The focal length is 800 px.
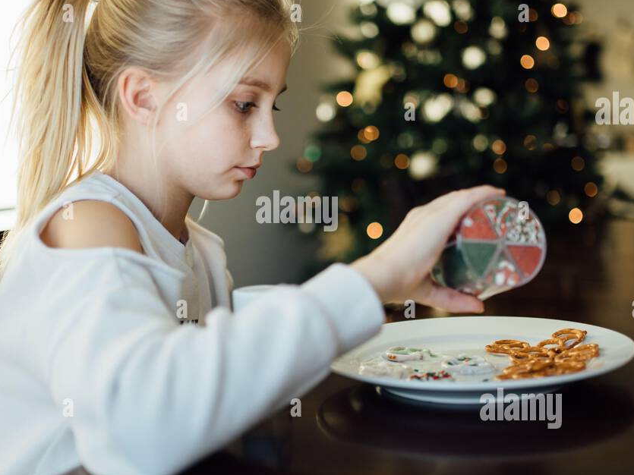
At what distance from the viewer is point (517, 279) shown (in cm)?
69

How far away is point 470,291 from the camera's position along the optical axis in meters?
0.74

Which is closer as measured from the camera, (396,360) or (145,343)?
(145,343)

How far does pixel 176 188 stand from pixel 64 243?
0.30 metres

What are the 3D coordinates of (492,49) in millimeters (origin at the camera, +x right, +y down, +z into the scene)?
(696, -746, 3212)

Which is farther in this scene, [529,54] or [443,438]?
[529,54]

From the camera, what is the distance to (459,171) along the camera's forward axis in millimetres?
3149

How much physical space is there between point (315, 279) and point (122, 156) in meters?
0.49

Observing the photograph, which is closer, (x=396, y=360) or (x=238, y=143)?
(x=396, y=360)

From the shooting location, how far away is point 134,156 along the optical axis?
107 cm

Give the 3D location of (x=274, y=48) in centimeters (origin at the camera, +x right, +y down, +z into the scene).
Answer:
(-6, -25, 106)

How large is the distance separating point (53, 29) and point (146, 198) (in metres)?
0.25

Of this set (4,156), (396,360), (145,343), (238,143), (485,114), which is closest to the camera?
(145,343)

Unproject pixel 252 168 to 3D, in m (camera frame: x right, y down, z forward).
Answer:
(-0.09, -0.09, 1.09)

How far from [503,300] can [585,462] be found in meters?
0.71

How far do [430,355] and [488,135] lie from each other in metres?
2.43

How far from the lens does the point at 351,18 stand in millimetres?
3223

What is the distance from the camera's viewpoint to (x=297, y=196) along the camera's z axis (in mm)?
3530

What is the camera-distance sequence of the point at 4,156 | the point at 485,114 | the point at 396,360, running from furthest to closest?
the point at 485,114
the point at 4,156
the point at 396,360

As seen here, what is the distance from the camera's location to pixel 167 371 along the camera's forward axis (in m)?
0.60

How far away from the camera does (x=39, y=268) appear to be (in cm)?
76

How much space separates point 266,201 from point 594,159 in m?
1.41

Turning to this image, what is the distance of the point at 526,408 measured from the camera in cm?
68
